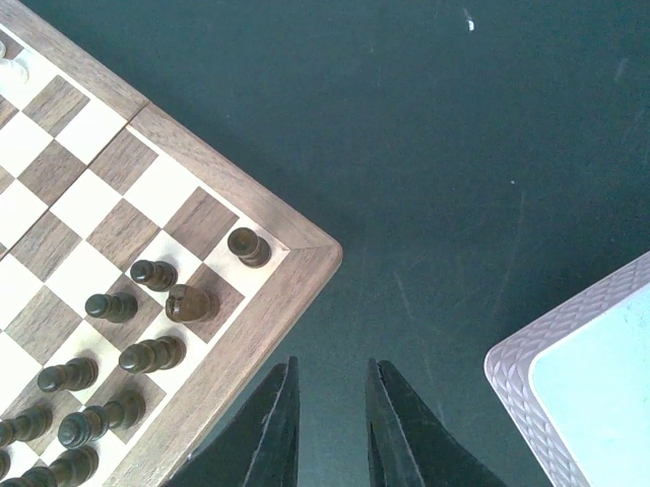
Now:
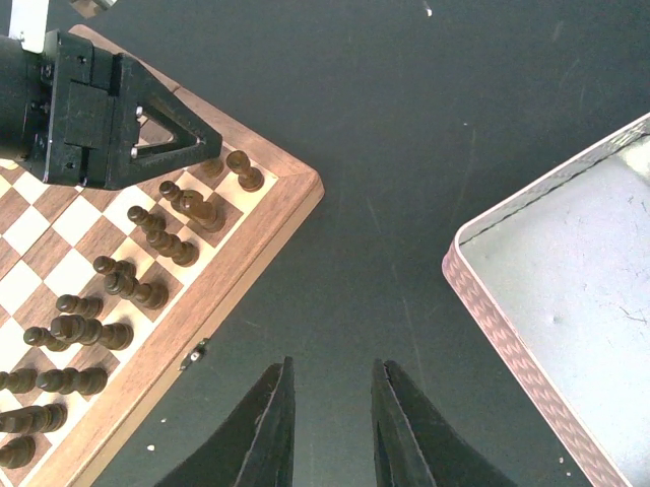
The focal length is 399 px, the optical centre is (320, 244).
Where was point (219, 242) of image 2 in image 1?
[213, 336]
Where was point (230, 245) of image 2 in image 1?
[227, 340]
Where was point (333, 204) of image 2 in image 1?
[353, 277]
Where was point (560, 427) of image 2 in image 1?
out of view
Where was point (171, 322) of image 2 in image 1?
[151, 443]
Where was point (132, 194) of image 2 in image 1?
[87, 257]
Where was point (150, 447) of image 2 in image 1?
out of view
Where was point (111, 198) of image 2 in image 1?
[56, 261]
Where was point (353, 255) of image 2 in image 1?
[379, 345]
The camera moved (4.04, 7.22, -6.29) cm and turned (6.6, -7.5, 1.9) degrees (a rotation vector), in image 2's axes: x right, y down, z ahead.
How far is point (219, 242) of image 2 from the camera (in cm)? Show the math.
Same point in image 1: (213, 336)
Lens distortion: small
Without the rotation = (213, 336) rotated by (-6.6, 7.5, -1.9) degrees = (269, 386)
Parallax in y = 386 − 242 = 144 px
Pixels from centre = 386 − 244 = 142 px
Depth = (focal length × move down − pixels from centre × move ahead) / parallax = (399 × 7.22 − 142 × (-6.29)) / 144 = (2880.78 − (-893.18)) / 144 = 3773.96 / 144 = 26.2 cm
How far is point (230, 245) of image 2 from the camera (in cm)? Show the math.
Same point in image 1: (227, 340)
Lens distortion: small
Without the rotation = (227, 340) rotated by (-6.6, 7.5, -1.9) degrees = (283, 390)
Parallax in y = 390 − 245 = 145 px
Pixels from centre = 390 − 244 = 146 px
Depth = (focal length × move down − pixels from centre × move ahead) / parallax = (399 × 7.22 − 146 × (-6.29)) / 145 = (2880.78 − (-918.34)) / 145 = 3799.12 / 145 = 26.2 cm
